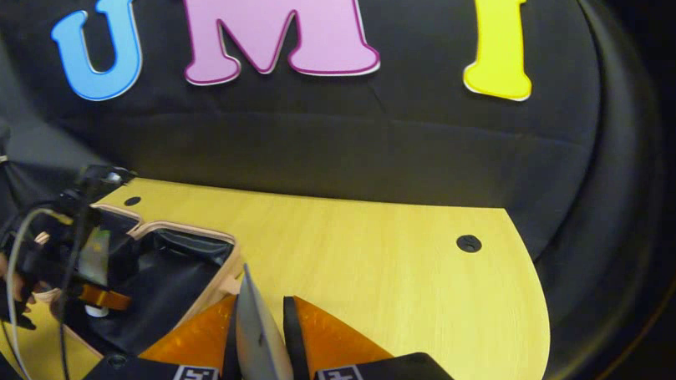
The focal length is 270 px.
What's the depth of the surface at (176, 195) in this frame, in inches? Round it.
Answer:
It's roughly 25 inches from the lens.
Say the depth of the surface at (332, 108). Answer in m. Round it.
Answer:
Roughly 0.47 meters.
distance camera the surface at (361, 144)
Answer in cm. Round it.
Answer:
Somewhere near 51 centimeters.
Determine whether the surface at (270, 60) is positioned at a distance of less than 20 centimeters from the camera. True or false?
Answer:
False
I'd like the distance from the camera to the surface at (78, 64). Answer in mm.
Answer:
356 millimeters, roughly.
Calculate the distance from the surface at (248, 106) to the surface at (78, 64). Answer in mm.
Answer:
It's about 497 millimeters.
